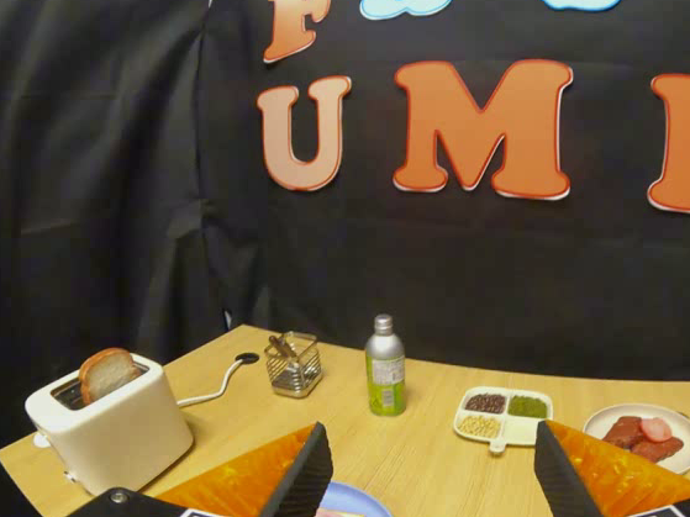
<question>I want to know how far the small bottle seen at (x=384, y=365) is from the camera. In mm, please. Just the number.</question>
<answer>598</answer>
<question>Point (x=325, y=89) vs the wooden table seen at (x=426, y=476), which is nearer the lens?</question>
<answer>wooden table seen at (x=426, y=476)</answer>
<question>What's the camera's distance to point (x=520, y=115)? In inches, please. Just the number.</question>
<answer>26.3</answer>
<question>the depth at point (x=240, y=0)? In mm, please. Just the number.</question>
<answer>1057</answer>
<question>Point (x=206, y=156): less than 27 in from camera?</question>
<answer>No.</answer>
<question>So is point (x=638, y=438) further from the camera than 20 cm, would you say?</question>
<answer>Yes.</answer>
